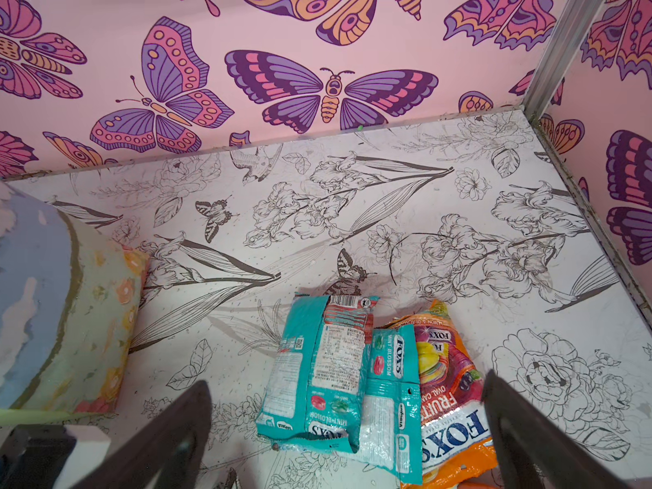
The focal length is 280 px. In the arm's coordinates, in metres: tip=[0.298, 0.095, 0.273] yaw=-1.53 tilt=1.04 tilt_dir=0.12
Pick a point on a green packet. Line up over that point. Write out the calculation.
Green packet: at (311, 408)
Where the gripper would land: (374, 415)
Error right in the image: about -0.061 m
Error up in the image: about 0.005 m
Image right, in the arm's axes = (cos(yaw), sin(yaw)) = (cos(-1.53), sin(-1.53)) = (0.041, -0.999)
Image up, in the arm's axes = (-sin(yaw), cos(yaw)) = (0.999, 0.041)
Move = error right * image right + error up * image up = -0.061 * (0.041, -0.999) + 0.005 * (0.999, 0.041) = (0.002, 0.061) m
Goal = tip + move = (0.298, 0.095) + (0.002, 0.061) = (0.300, 0.156) m
Length of the move = sqrt(0.002^2 + 0.061^2) = 0.061 m
Lined up before moving (within 0.02 m)? 0.061 >= 0.02, so no
